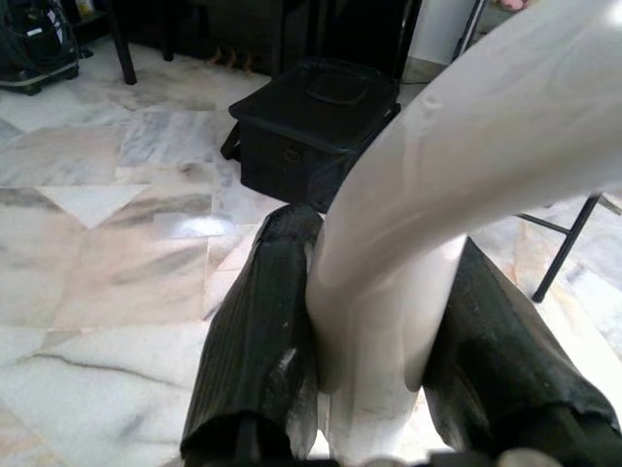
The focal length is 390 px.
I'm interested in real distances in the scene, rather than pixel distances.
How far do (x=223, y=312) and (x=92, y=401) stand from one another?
806 millimetres

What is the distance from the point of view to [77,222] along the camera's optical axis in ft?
3.194

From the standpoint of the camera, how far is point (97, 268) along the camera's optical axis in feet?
2.922

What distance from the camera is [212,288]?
0.875m

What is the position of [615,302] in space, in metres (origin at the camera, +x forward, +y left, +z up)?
(0.953, -0.742, -0.185)

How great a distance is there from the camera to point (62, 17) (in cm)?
134.0

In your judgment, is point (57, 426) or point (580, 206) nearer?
point (57, 426)

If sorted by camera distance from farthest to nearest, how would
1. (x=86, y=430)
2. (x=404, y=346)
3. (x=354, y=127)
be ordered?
1. (x=354, y=127)
2. (x=86, y=430)
3. (x=404, y=346)

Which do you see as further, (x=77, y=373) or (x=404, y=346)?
(x=77, y=373)

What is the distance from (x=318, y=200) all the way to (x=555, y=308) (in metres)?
0.620

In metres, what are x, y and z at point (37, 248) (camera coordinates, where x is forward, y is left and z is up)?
(0.912, 0.630, -0.053)

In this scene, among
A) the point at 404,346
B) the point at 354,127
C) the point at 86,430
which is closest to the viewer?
the point at 404,346

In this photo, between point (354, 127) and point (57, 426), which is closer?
point (57, 426)

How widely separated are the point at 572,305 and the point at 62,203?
4.209ft

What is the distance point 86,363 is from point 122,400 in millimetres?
110

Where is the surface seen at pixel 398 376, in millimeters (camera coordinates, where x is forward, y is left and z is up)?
(64, -15, -24)

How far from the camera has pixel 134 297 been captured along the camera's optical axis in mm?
849

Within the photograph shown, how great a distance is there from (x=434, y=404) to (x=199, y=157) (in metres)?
1.199

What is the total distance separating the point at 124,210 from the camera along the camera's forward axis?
1011 millimetres

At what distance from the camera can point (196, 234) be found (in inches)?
38.39

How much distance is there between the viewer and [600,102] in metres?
0.046

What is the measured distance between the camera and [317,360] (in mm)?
65
